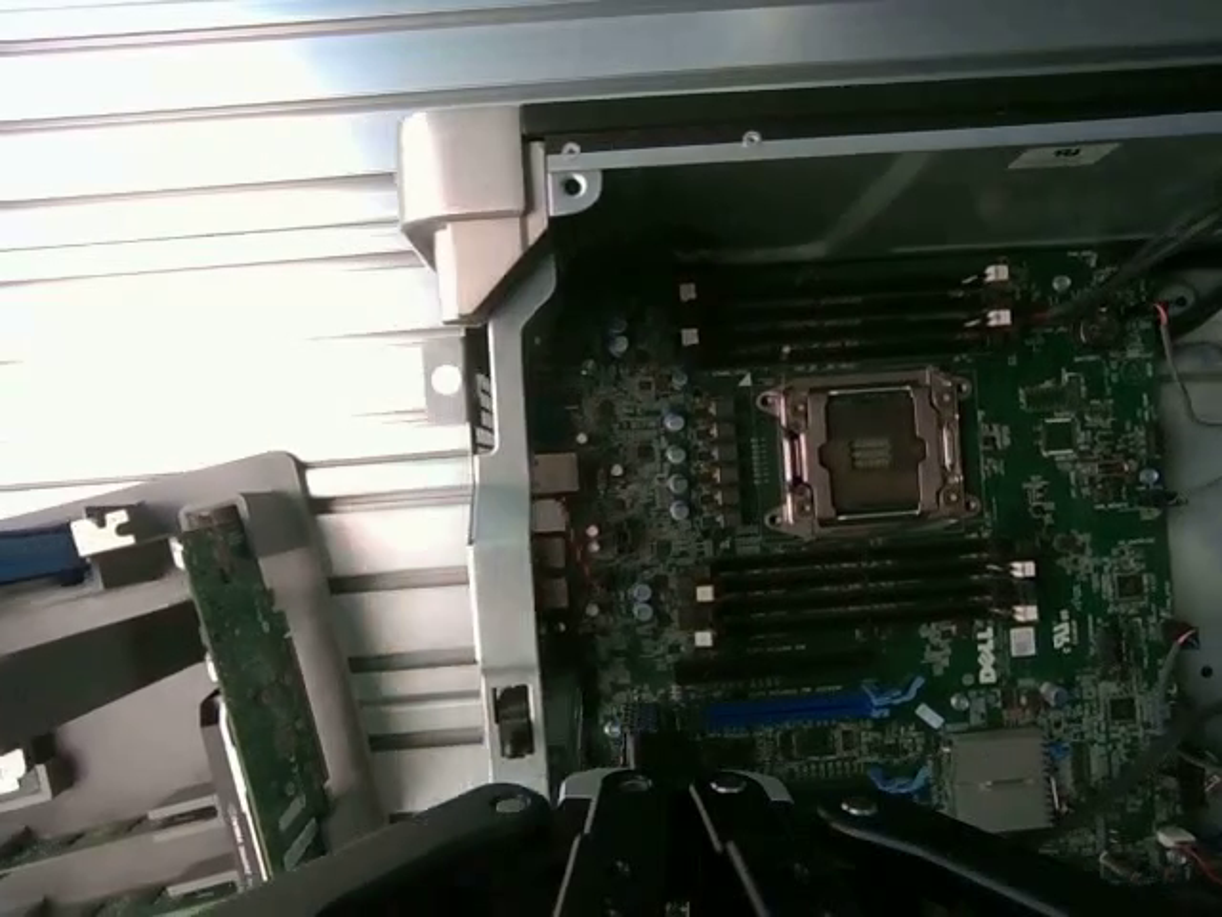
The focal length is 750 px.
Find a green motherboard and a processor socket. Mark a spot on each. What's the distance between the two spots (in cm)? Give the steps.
Green motherboard: pixel (850, 501), depth ≈ 35.2 cm
Processor socket: pixel (871, 459), depth ≈ 35.2 cm
Gap across the image ≈ 2.2 cm
Depth gap = 35.2 - 35.2 = 0.0 cm
Straight-line distance = sqrt(gap across the image^2 + depth gap^2) = sqrt(2.2^2 + 0.0^2) = 2.2 cm
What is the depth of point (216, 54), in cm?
36.9
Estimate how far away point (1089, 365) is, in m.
0.357
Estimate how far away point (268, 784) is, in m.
0.301
